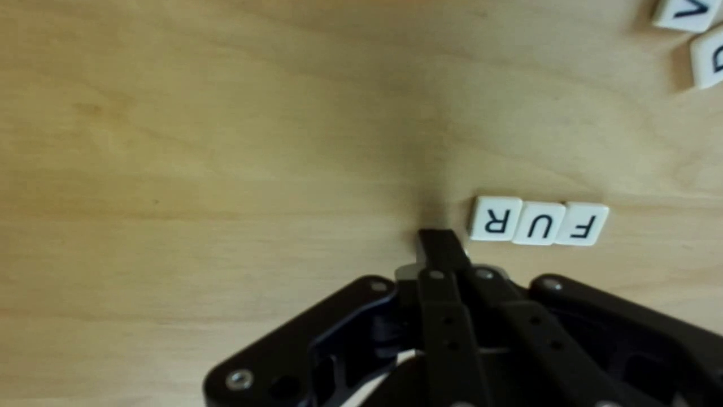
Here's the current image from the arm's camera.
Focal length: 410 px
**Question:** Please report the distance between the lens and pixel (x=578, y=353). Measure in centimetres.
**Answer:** 8.6 centimetres.

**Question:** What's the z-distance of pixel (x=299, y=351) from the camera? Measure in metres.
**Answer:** 0.093 metres.

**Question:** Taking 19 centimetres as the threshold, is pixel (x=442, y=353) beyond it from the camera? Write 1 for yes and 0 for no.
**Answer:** 0

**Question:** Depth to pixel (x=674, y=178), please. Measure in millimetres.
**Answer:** 169 millimetres.

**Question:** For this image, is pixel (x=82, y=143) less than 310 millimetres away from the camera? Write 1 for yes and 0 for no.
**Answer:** 1

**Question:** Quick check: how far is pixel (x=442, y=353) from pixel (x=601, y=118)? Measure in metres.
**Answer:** 0.116 metres.

